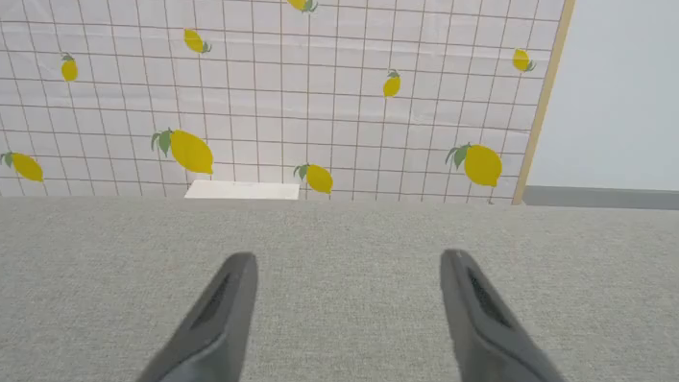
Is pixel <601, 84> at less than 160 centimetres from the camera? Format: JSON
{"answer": true}
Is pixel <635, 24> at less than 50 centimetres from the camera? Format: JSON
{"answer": false}
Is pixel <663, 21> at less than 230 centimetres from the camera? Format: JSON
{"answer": true}
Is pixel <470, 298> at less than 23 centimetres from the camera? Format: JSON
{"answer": true}
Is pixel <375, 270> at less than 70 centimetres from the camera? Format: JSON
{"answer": true}
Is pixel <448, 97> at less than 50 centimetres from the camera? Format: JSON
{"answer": false}
